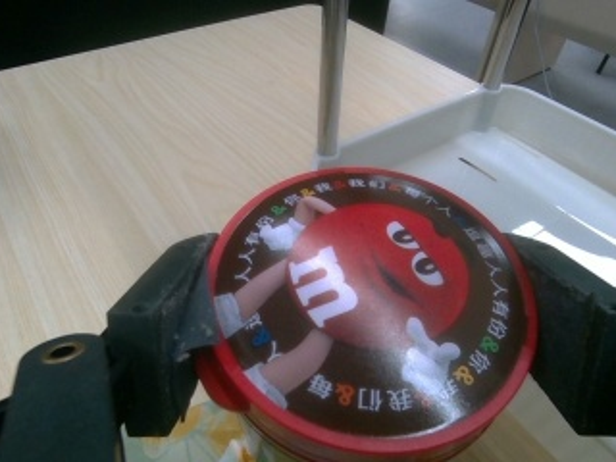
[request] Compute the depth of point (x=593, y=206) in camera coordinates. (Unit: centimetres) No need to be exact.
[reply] Somewhere near 30 cm.
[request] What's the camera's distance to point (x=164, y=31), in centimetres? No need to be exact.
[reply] I'd say 63 cm.
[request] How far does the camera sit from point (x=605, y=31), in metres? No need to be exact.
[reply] 1.42 m, roughly.
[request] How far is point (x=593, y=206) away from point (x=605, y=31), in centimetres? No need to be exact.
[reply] About 155 cm.
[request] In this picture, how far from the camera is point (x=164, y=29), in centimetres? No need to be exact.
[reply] Approximately 63 cm.
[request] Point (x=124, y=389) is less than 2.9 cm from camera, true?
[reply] No
